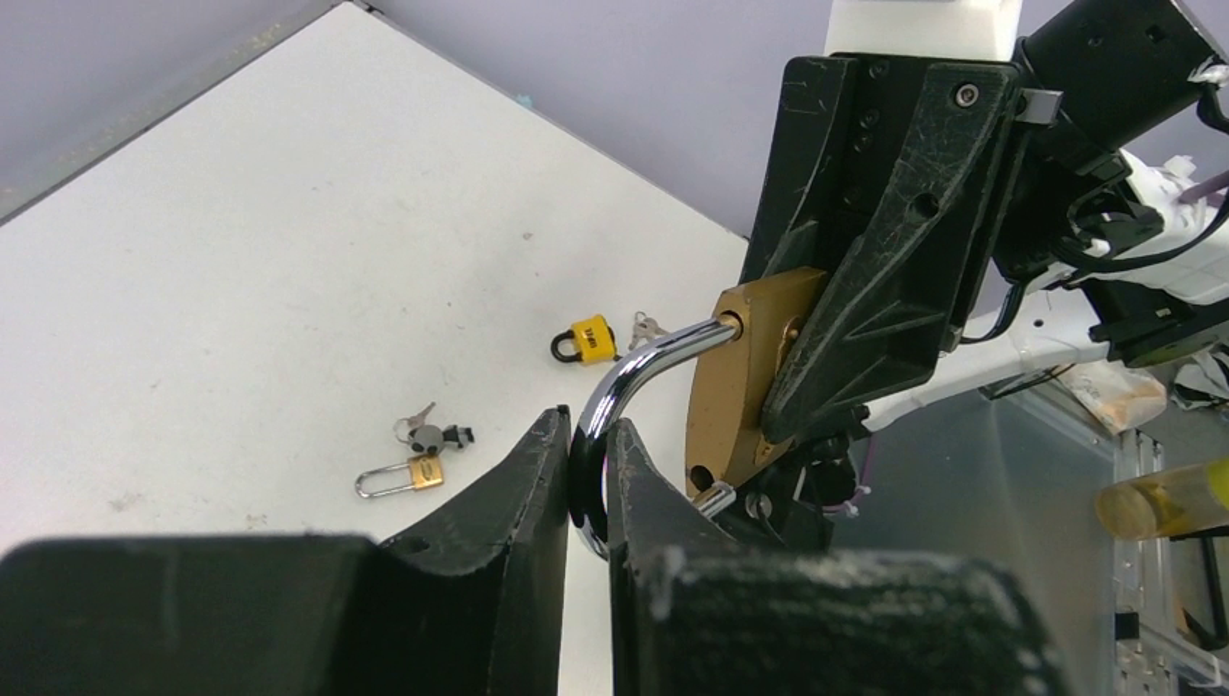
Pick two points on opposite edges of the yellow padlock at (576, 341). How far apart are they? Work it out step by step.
Actual size: about 6.7 cm
Edges: (551, 346), (613, 335)
Size in the image = sqrt((613 - 551)^2 + (346 - 335)^2) = 63 px
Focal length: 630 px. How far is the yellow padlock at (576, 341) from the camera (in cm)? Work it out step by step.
Distance = focal length * actual size / size in the image = 630 * 6.7 / 63 = 67.0 cm
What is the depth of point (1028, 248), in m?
0.287
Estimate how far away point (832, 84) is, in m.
0.198
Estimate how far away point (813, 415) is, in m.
0.188
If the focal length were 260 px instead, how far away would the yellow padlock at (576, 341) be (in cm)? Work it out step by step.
Distance = focal length * actual size / size in the image = 260 * 6.7 / 63 = 27.7 cm
